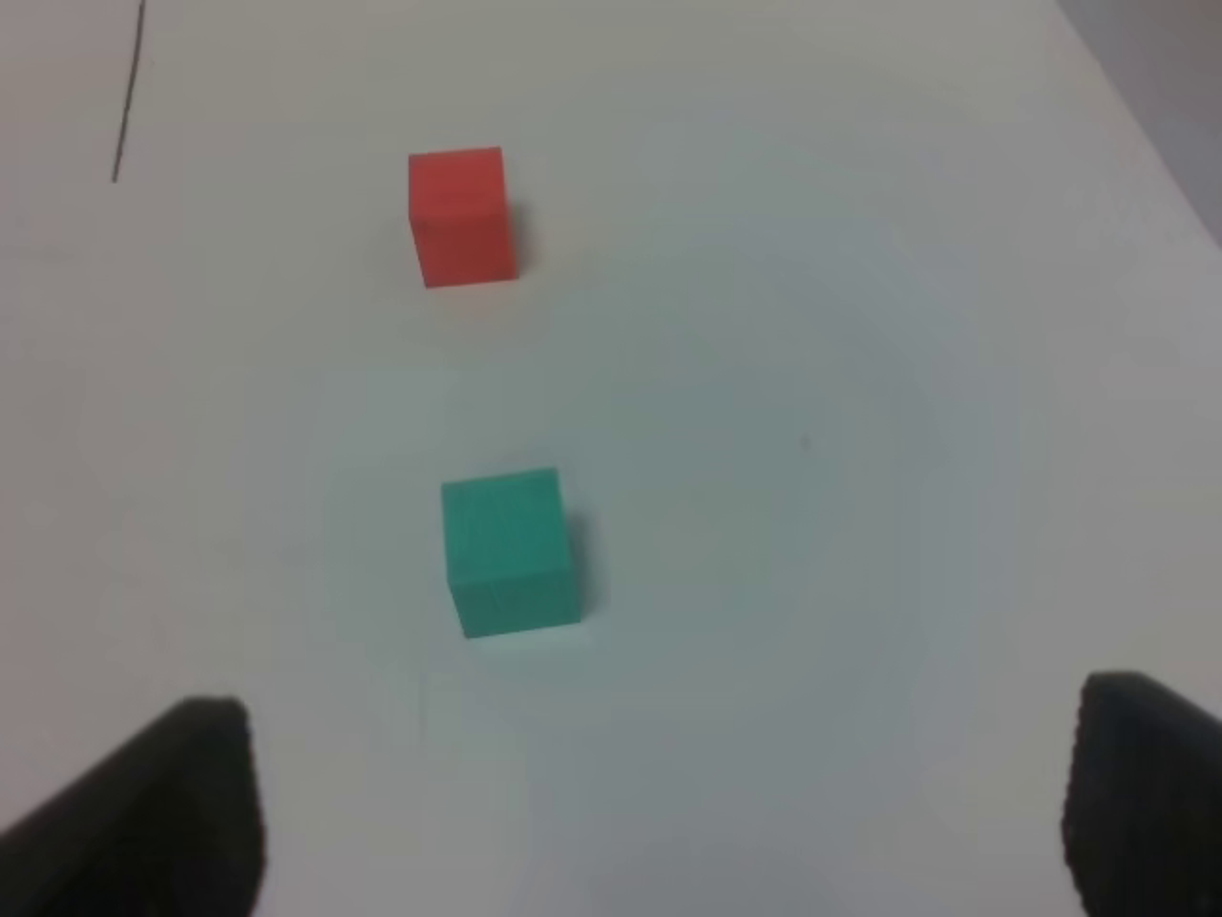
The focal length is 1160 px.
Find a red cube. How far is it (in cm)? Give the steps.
Pixel: (461, 214)
Opposite edges: (452, 151), (468, 282)
Size in the image = sqrt((468 - 452)**2 + (282 - 151)**2) = 132 px
Actual size ~ 5.5 cm
Depth = focal length * actual size / size in the image = 1160 * 5.5 / 132 = 48.3 cm
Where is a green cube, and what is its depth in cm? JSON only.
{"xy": [508, 553], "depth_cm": 38.0}
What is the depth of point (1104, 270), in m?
0.521
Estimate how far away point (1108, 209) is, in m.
0.547
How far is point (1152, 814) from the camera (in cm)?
10.3
